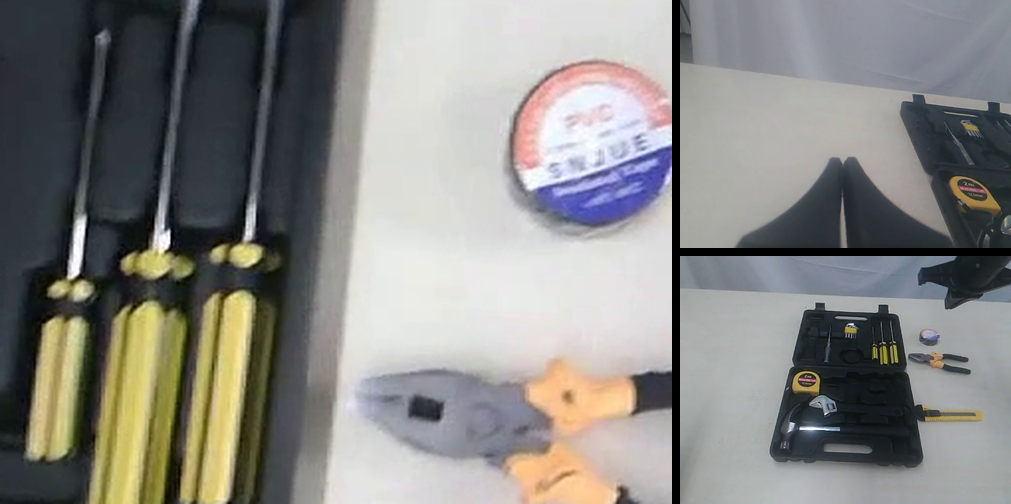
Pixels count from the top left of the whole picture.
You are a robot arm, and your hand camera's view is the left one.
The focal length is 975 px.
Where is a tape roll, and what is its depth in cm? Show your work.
Position in the image: (593, 143)
Endpoints: (595, 62), (595, 227)
Size in pixels = 227 − 62 = 165 px
Physical size ≈ 5.2 cm
Distance from the camera = focal length × physical size / size in pixels = 975 × 5.2 / 165 = 30.7 cm
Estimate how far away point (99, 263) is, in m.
0.299
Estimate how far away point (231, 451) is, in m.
0.288
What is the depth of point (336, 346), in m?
0.313
